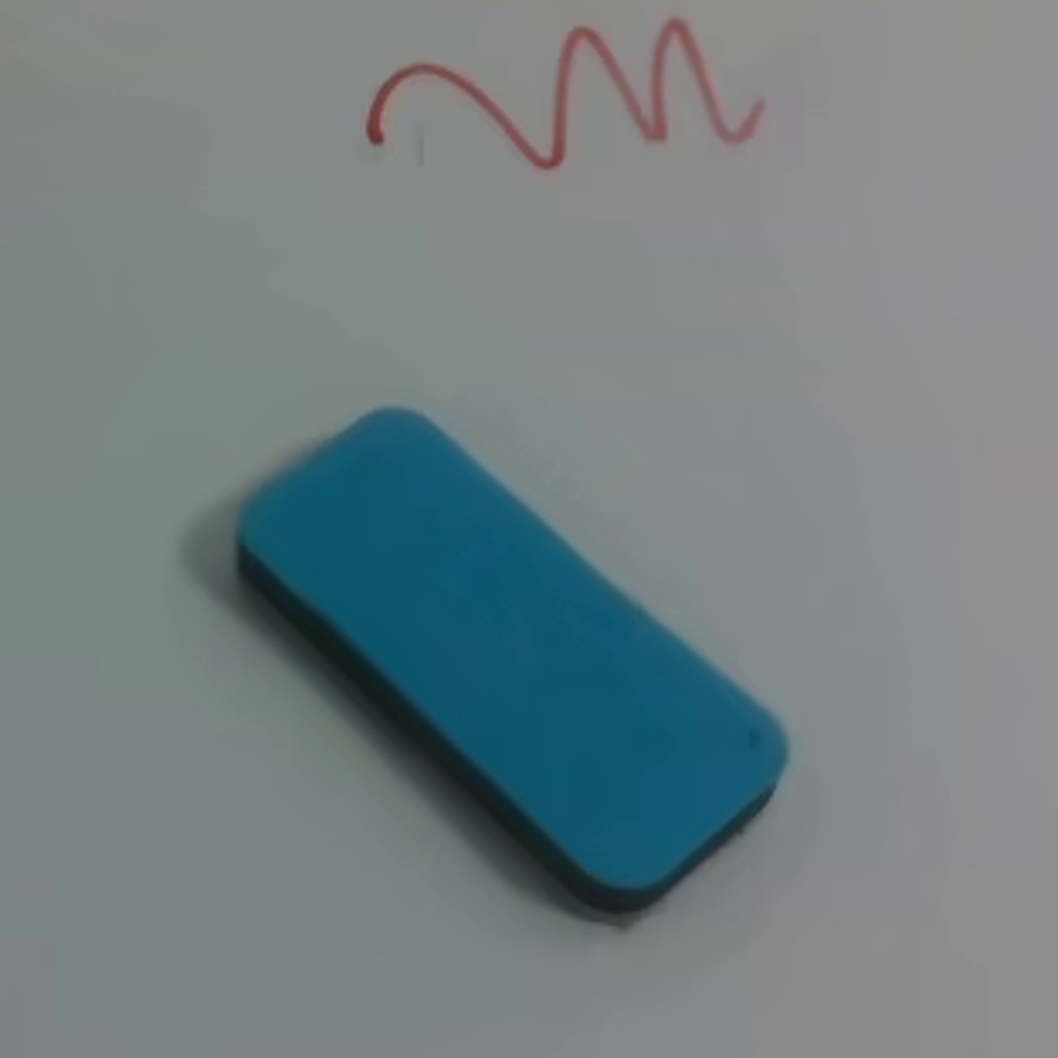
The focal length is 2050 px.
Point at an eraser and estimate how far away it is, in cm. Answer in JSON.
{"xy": [510, 656], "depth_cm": 38.1}
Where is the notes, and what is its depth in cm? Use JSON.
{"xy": [567, 103], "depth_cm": 47.4}
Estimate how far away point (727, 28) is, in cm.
48.4
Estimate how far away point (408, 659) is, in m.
0.380
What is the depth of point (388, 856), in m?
0.372
